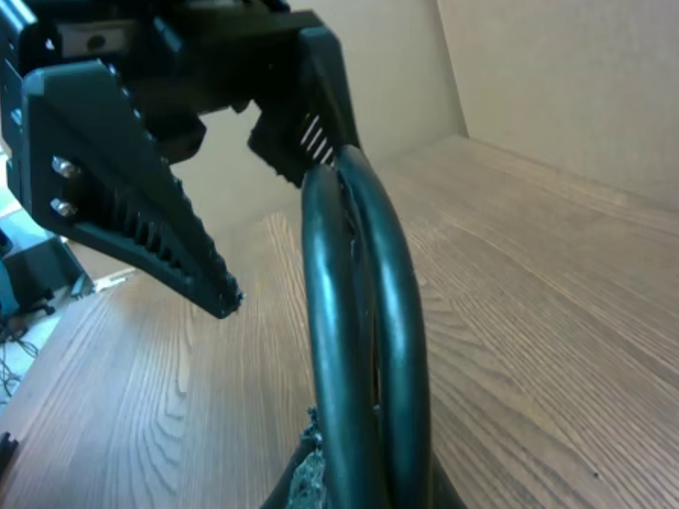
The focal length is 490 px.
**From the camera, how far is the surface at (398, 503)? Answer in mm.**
61 millimetres

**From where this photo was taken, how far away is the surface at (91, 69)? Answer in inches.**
5.4 inches

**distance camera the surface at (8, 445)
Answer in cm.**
56.5 centimetres

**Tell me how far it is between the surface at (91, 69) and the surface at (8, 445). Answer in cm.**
57.9 centimetres

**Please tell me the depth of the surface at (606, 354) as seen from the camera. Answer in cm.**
35.9 centimetres

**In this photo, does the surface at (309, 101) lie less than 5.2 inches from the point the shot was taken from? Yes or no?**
no

